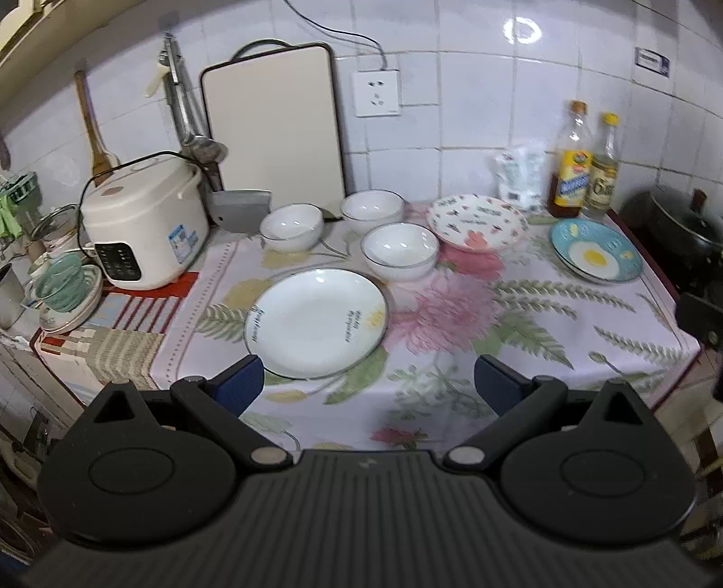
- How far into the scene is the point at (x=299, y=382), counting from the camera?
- Around 415mm.
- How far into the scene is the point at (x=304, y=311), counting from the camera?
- Around 512mm.
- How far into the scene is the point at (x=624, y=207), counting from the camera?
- Around 667mm.
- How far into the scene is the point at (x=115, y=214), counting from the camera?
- Around 456mm.
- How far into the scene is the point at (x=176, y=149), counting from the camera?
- Around 650mm.
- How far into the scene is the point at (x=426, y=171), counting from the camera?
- Around 680mm.
